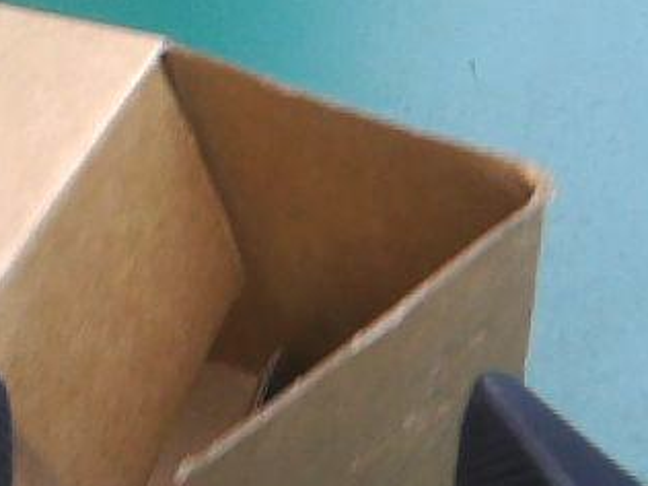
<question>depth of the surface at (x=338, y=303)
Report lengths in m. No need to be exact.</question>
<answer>Somewhere near 0.34 meters.</answer>
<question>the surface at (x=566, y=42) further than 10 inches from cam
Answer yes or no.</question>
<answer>yes</answer>
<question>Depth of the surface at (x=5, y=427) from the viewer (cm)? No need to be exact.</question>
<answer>It's roughly 12 centimeters from the lens.</answer>
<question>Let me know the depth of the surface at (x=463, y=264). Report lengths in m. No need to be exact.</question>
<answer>It's 0.23 meters away.</answer>
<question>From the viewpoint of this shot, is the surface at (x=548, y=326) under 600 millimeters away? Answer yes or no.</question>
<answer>yes</answer>
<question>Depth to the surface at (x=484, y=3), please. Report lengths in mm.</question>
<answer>464 millimeters from the camera.</answer>
